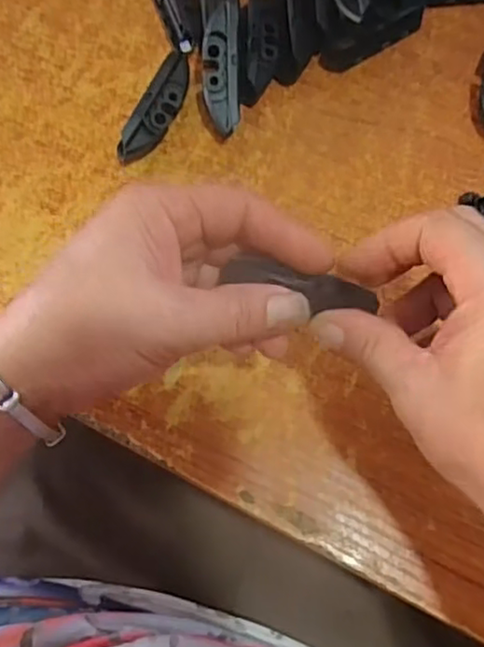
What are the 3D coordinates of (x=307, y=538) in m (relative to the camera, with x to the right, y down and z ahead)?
(0.033, 0.108, 0.323)

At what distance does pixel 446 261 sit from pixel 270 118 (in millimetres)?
189

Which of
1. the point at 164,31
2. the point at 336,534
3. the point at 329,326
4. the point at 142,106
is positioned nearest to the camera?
the point at 329,326

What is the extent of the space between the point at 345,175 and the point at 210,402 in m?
0.156

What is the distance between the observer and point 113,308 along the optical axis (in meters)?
0.231

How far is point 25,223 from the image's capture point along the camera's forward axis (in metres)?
0.366

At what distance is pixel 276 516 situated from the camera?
327 mm

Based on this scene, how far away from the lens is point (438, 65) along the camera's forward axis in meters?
0.406

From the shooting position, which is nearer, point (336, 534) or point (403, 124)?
point (336, 534)

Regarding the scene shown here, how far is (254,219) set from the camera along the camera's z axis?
0.884 ft

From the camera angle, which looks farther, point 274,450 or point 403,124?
point 403,124

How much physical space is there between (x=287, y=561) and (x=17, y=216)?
0.904 ft

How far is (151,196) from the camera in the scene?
0.819 feet

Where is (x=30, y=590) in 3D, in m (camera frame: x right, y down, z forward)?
(-0.126, 0.159, 0.379)

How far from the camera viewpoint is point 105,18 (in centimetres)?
40.8

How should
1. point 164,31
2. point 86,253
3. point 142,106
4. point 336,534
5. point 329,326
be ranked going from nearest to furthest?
point 86,253
point 329,326
point 336,534
point 142,106
point 164,31

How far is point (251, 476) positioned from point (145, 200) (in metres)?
0.157

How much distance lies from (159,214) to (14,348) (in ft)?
0.244

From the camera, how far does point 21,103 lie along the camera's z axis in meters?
0.390

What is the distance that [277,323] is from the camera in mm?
260

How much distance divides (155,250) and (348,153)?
0.598ft

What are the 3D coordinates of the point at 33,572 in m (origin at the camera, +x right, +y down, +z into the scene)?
(-0.128, 0.152, 0.389)

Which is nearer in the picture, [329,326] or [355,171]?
[329,326]
